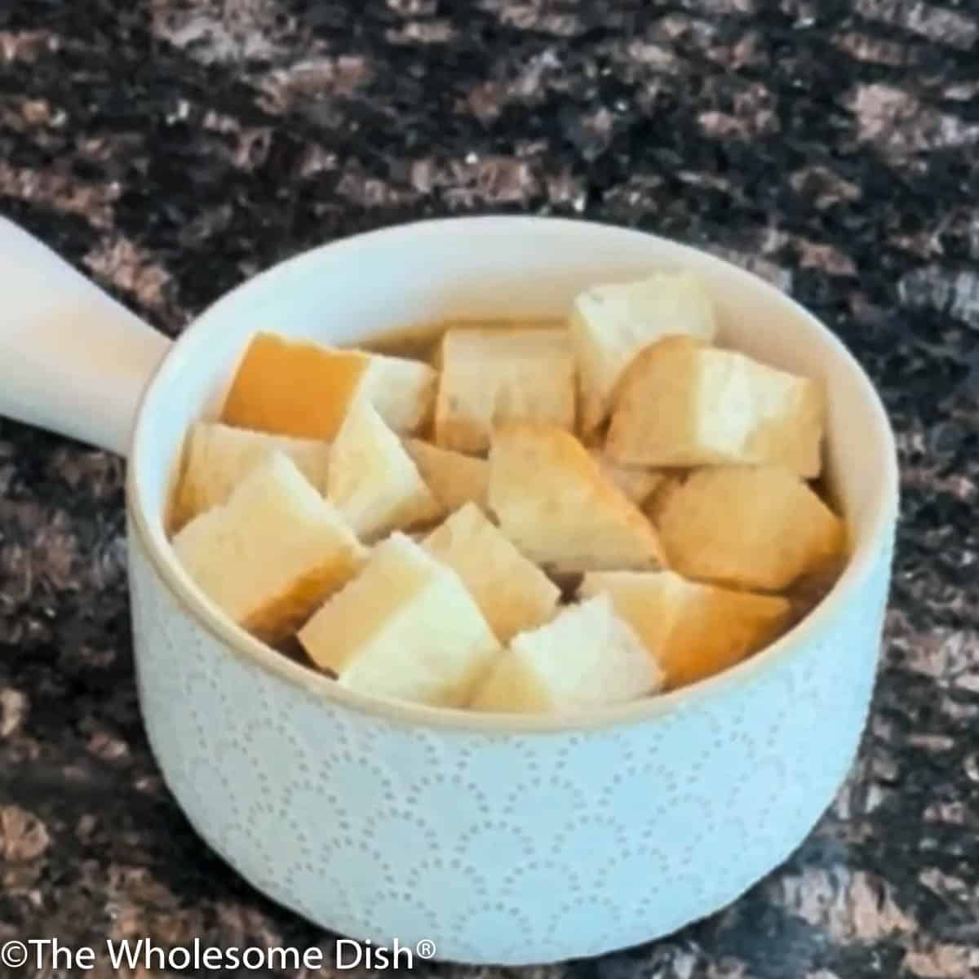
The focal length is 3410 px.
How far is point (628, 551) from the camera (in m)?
0.53
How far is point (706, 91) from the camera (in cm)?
71.9
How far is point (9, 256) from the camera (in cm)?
59.7
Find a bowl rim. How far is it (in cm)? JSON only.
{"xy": [501, 719], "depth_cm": 48.1}
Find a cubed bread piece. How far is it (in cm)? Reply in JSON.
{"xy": [715, 411], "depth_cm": 53.7}
